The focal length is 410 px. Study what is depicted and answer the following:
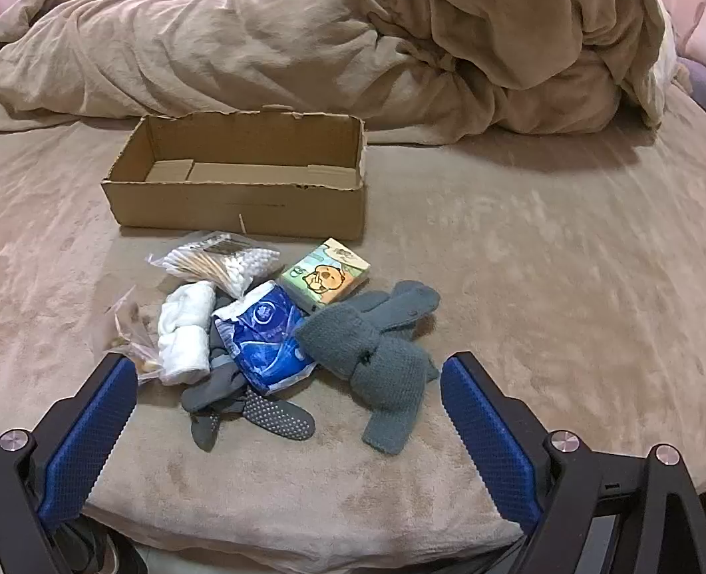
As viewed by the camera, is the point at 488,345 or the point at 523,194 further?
the point at 523,194

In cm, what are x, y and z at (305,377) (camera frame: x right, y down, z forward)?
(-3.4, 6.8, 29.8)

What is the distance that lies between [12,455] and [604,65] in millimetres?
750

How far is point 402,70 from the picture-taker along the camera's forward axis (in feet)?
1.525

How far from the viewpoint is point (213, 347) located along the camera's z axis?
0.289m

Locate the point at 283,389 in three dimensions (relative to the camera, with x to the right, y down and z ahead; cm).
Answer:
(-5.1, 7.9, 30.2)

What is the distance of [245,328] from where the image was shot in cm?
28.6

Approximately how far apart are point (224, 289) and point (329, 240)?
10.5 cm

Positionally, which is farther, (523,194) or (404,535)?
(523,194)

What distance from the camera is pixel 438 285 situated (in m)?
0.367

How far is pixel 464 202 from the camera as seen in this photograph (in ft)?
1.445

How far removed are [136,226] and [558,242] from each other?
1.491 ft

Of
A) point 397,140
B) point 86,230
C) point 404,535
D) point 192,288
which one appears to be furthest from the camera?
point 397,140

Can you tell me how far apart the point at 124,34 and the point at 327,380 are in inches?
21.46

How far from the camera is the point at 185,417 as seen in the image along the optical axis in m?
0.283

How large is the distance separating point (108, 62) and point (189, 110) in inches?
6.51

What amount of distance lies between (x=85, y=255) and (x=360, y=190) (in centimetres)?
29.0

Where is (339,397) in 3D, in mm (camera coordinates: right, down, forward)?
(-8, 83, 303)

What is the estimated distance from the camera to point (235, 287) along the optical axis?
298 mm

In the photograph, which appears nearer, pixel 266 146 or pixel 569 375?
pixel 569 375

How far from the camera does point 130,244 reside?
0.372 m

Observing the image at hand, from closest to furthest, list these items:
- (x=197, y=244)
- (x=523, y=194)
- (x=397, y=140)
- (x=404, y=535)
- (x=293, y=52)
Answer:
(x=404, y=535)
(x=197, y=244)
(x=293, y=52)
(x=523, y=194)
(x=397, y=140)

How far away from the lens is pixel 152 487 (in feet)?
0.831
